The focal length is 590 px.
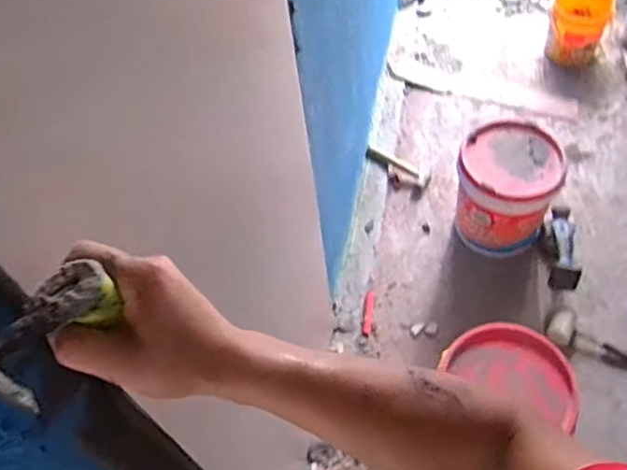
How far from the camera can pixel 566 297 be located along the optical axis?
5.734ft

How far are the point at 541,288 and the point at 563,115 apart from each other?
767 mm

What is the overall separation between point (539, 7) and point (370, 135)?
100.7 cm

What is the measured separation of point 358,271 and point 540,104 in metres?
0.983

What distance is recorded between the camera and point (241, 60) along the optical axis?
2.876 feet

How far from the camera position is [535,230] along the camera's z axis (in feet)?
5.724

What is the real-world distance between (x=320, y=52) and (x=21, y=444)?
3.093 feet

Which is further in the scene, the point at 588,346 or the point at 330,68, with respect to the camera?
the point at 588,346

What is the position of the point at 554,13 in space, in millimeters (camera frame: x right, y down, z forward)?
(933, -858, 2193)

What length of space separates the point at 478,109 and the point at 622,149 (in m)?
0.540

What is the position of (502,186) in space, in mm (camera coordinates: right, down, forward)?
(532, -137, 1626)

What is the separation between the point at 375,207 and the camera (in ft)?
6.407

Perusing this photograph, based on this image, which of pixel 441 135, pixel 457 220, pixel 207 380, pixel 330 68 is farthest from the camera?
pixel 441 135

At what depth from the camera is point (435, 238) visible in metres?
1.898

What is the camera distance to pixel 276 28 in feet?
2.865

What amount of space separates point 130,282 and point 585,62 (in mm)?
2268

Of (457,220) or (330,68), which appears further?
(457,220)

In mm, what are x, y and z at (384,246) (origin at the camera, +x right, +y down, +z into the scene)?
(232, 36, 1914)

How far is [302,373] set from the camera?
40.7cm

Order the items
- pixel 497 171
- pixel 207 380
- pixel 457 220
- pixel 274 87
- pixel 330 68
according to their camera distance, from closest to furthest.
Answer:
pixel 207 380 < pixel 274 87 < pixel 330 68 < pixel 497 171 < pixel 457 220

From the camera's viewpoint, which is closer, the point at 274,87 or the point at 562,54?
the point at 274,87

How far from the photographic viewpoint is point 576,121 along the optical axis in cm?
214.0

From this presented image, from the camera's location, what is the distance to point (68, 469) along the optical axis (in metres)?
0.523
